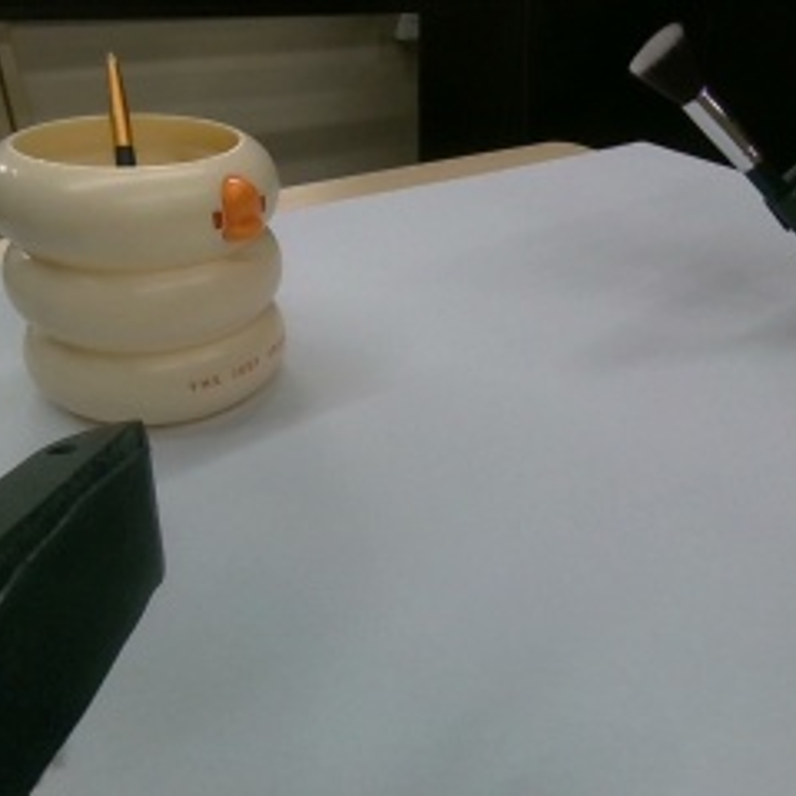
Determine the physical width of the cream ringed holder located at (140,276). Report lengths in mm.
98 mm
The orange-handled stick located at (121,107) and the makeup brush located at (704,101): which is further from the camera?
The makeup brush
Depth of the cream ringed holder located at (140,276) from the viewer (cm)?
25 cm
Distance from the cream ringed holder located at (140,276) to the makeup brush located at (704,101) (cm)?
26 cm
